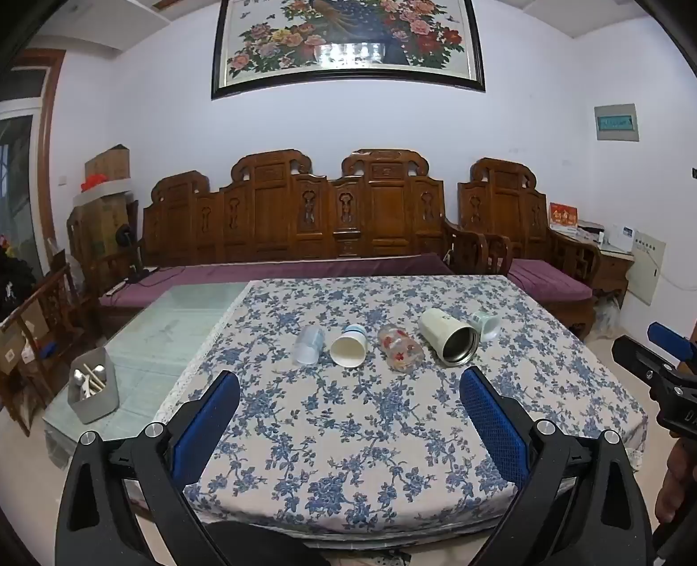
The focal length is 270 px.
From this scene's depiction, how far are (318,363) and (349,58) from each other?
5.753 ft

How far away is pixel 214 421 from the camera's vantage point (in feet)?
0.279

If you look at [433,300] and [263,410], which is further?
[433,300]

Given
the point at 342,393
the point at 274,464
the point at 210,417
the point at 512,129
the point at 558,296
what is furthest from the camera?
the point at 512,129

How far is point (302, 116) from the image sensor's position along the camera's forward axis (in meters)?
1.453

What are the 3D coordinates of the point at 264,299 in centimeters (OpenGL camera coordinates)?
(-26.1, -5.1, -82.3)

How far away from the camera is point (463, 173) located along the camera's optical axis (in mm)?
1534

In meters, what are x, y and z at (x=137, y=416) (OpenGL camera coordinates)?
(-0.411, -0.251, -0.363)

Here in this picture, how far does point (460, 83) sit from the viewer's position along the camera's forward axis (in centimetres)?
131.2

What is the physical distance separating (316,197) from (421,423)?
1428 mm

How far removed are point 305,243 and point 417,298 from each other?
3.181ft

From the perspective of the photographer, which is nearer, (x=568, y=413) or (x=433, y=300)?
(x=568, y=413)

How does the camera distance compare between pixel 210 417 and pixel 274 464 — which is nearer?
pixel 210 417

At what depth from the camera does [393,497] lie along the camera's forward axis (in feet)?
0.869

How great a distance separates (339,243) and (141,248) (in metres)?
1.525

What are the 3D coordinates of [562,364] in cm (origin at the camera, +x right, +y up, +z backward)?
(49.0, -18.0, -46.0)

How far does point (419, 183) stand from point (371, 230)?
0.417 metres

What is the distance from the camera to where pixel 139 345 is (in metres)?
0.582

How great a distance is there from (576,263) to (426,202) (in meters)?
1.019

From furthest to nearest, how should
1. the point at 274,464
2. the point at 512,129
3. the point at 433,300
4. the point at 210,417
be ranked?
the point at 512,129 > the point at 433,300 > the point at 274,464 > the point at 210,417

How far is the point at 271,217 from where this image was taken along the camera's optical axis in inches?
62.76

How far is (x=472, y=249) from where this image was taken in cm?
111.6

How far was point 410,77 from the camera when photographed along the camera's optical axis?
132.7 centimetres
